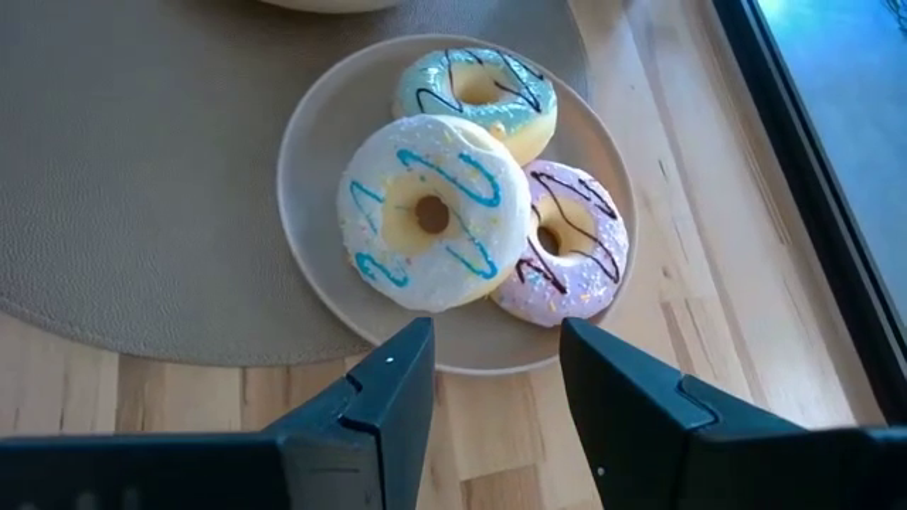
Query: How far in front of the tool tip does the plate at (489, 344) sit along the tool axis, ignoring sideways offset?
a) 48 mm
b) 90 mm
Result: b)
Query: The pink mini donut at (561, 284): how far in front of the fingers, along the direction the hand points?
a) 229 mm
b) 65 mm
c) 98 mm
d) 150 mm
Result: c)
Query: In its own camera frame, must the tool tip rise or drop to point straight at the plate at (489, 344)?
a) up
b) down
Result: b)
Query: left or right for the pink mini donut at (561, 284)
a) right
b) left
Result: a)
